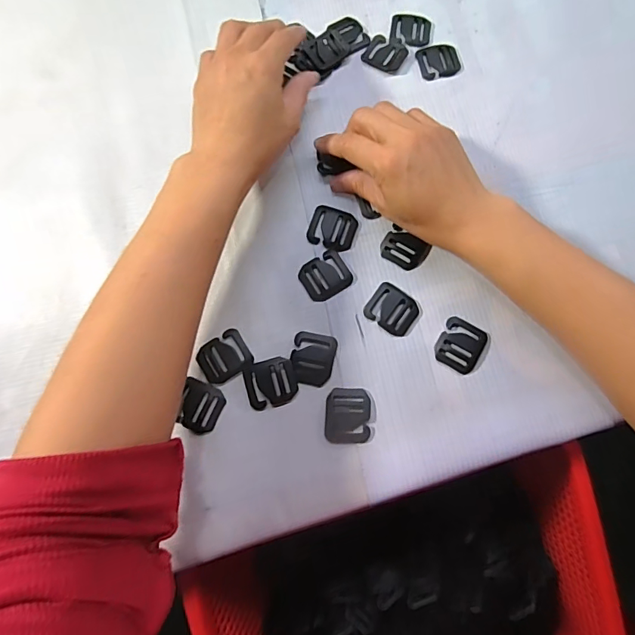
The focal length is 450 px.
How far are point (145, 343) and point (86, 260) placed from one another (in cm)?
14.8

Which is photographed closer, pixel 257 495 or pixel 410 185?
pixel 410 185

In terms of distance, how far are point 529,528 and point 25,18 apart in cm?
63.5

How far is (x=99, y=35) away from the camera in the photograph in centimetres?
38.5

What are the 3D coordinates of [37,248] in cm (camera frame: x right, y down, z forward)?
(-21.0, -5.5, 35.6)

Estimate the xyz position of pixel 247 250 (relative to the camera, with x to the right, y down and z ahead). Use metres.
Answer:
(-0.052, -0.053, 0.344)

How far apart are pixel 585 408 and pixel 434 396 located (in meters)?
0.105

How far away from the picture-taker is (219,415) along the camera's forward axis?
32.4cm

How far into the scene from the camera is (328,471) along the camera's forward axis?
0.313 metres

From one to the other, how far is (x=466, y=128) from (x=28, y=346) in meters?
0.373

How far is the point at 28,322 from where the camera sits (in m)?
0.349

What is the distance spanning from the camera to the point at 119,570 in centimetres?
21.5

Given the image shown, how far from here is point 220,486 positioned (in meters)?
0.314

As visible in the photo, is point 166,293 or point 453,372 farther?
point 453,372

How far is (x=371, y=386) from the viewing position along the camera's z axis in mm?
320

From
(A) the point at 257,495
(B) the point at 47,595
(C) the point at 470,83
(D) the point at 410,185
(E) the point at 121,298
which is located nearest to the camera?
(B) the point at 47,595

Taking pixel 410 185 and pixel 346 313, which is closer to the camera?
pixel 410 185

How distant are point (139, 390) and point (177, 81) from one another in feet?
0.893

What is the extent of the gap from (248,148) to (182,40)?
0.589ft

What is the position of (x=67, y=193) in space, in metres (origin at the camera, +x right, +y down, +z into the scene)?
(-0.194, -0.100, 0.361)

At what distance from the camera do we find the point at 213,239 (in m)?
0.276

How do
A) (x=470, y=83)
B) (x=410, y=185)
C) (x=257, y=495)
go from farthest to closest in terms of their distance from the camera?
(x=470, y=83) > (x=257, y=495) > (x=410, y=185)

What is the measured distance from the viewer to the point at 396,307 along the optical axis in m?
0.324
